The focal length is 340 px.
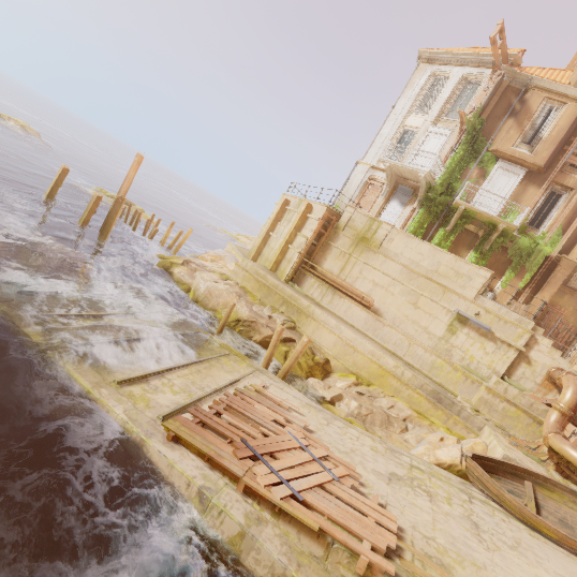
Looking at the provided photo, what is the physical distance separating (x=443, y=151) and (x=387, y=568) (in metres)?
22.8

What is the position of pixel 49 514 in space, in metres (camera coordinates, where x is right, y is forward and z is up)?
(-4.08, 5.68, -3.86)

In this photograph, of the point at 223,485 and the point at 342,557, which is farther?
the point at 223,485

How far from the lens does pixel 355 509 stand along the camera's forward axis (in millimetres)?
7624

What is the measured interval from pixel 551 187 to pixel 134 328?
76.9 ft

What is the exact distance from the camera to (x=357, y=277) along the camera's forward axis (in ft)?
62.4

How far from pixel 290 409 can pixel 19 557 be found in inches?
299

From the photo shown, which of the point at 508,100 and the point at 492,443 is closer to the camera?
the point at 492,443

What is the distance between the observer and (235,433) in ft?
27.4

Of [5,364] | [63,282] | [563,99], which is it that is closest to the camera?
[5,364]

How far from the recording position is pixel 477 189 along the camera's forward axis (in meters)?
21.7

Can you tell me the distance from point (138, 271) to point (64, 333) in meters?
11.4

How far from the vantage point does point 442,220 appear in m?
22.2

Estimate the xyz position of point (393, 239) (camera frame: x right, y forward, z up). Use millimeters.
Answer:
(5523, 18526, 2588)

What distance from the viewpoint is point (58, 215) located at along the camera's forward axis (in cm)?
2169

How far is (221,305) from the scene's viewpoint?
58.6 ft

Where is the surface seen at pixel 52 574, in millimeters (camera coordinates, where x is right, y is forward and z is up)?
(-3497, 4911, -4219)

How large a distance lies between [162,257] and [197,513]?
686 inches

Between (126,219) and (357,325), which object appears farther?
(126,219)

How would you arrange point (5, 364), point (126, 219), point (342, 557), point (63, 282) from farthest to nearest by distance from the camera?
point (126, 219)
point (63, 282)
point (5, 364)
point (342, 557)

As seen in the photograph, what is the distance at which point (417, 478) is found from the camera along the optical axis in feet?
32.9

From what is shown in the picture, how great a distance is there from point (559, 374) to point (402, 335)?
611 centimetres

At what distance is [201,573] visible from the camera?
612 cm
